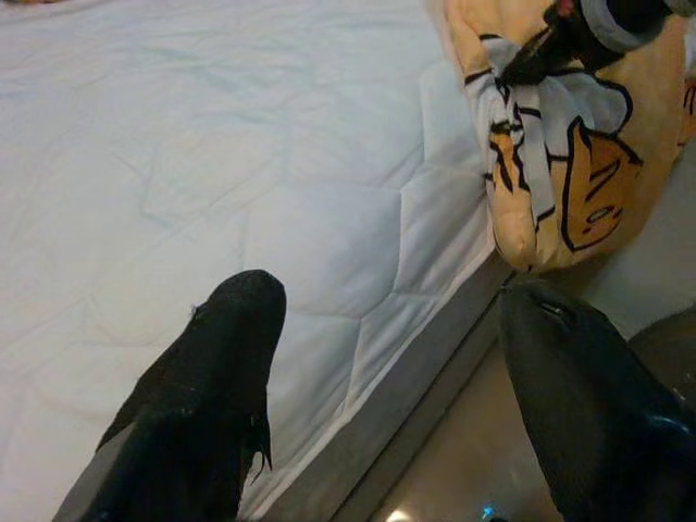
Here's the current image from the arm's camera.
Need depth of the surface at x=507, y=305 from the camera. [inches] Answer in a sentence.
Measured from the camera, the surface at x=507, y=305 is 3.9 in away.
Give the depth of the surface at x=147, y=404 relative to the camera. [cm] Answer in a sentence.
The surface at x=147, y=404 sits 6.1 cm from the camera.
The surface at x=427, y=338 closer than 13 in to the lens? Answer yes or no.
no
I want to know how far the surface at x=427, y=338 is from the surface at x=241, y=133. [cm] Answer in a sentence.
Taking depth into account, the surface at x=427, y=338 and the surface at x=241, y=133 are 24.6 cm apart.
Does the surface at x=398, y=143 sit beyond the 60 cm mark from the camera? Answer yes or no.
no
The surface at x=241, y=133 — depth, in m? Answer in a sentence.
The estimated depth of the surface at x=241, y=133 from the camera is 0.377 m.
